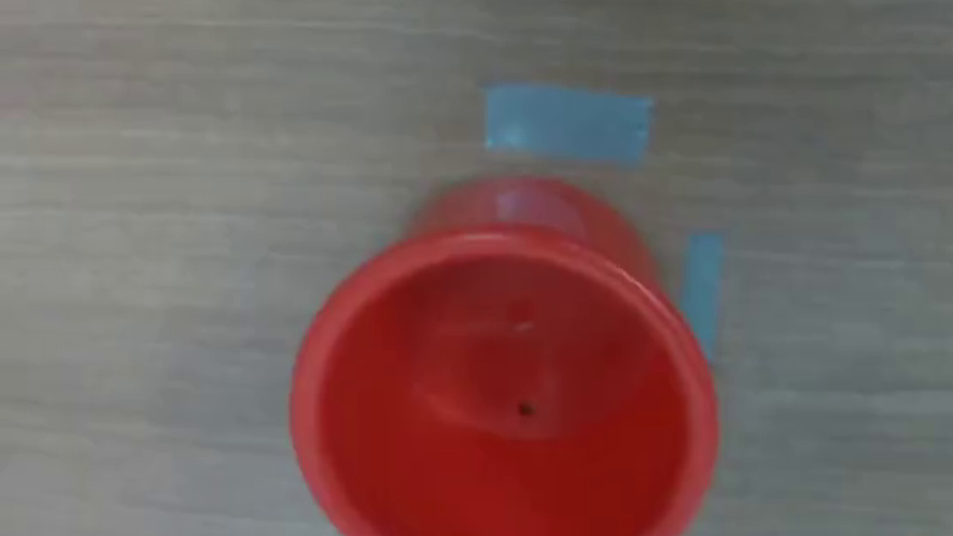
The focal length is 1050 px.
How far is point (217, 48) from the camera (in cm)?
27.6
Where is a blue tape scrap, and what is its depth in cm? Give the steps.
Location: (543, 121)
Opposite edges: (486, 113), (648, 133)
Size in pixels = sqrt((648 - 486)^2 + (133 - 113)^2) = 163 px
True size ≈ 4.3 cm
Distance from the camera = focal length * true size / size in pixels = 1050 * 4.3 / 163 = 27.7 cm
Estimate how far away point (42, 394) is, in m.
0.32
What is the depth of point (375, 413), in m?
0.27
